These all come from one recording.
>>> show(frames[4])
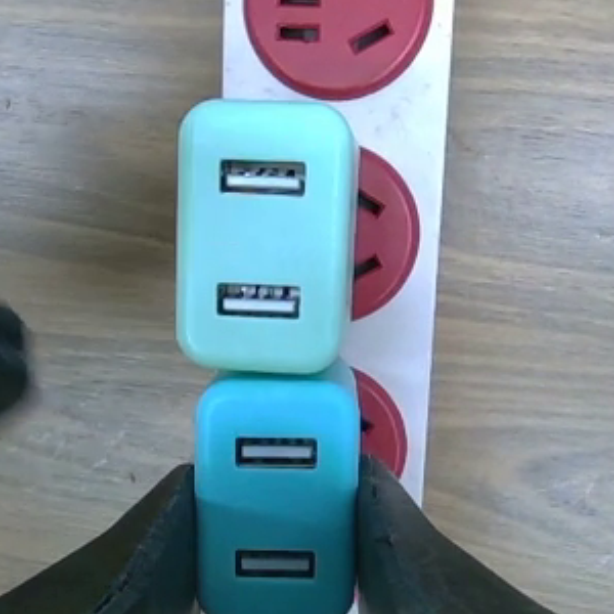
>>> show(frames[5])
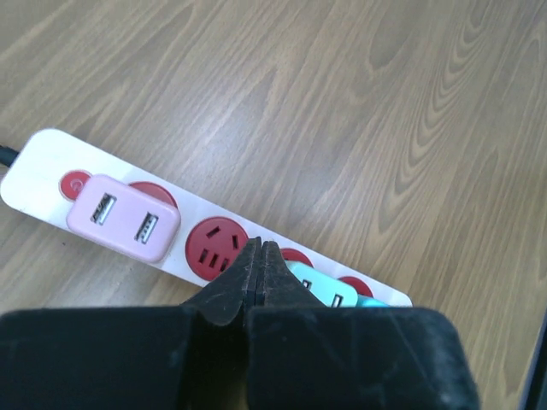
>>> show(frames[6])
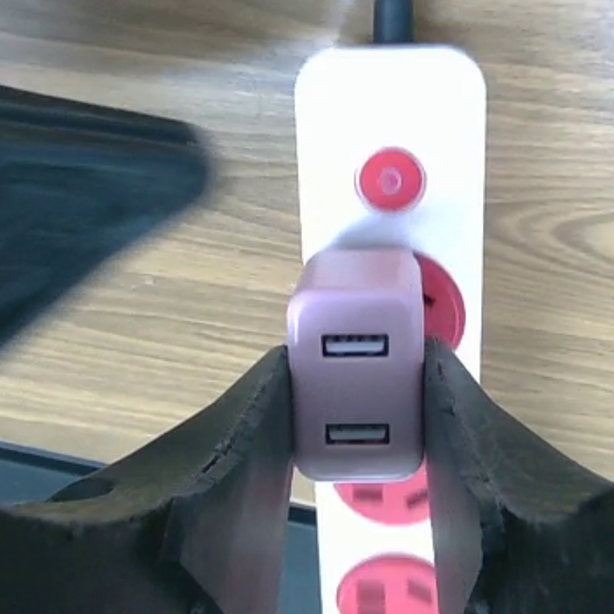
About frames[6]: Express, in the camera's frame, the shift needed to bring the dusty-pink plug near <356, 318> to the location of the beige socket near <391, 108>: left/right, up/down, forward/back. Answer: Right: 0.7 cm, then up: 4.6 cm, then forward: 3.0 cm.
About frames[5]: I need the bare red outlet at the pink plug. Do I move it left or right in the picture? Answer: Left.
